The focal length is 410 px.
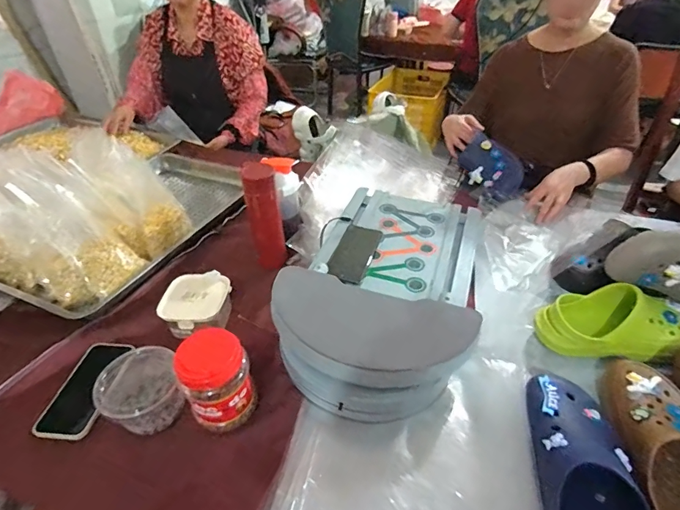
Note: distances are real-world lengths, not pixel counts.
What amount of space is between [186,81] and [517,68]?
1.115 m

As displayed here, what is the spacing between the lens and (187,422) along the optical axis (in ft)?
1.982

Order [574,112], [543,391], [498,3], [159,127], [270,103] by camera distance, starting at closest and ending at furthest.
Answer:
1. [543,391]
2. [574,112]
3. [159,127]
4. [498,3]
5. [270,103]

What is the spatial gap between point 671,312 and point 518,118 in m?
0.743

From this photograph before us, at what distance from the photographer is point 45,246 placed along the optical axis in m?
0.788

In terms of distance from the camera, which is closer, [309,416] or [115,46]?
[309,416]

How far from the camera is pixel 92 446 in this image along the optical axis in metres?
0.591

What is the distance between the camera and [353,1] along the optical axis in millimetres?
2366

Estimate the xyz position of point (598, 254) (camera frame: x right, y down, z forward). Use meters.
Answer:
(0.487, -0.002, 0.746)

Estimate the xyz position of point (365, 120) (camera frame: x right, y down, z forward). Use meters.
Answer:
(0.094, -0.485, 1.459)

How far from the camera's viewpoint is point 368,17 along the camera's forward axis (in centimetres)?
255.2

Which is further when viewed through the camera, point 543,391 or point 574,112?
point 574,112

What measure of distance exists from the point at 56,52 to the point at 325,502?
88.87 inches

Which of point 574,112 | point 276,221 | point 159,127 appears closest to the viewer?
point 276,221

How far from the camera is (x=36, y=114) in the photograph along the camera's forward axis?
1.360 metres

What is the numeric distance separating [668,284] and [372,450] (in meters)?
0.523

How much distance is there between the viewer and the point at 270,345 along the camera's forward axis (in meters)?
0.732

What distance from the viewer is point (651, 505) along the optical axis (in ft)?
1.455

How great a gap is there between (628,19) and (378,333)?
211.0cm

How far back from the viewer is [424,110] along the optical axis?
2.268 m

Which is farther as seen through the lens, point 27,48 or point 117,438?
point 27,48

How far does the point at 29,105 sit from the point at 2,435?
1.168 m

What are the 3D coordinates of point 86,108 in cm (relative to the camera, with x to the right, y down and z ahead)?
(-115.0, -66.6, 189.1)
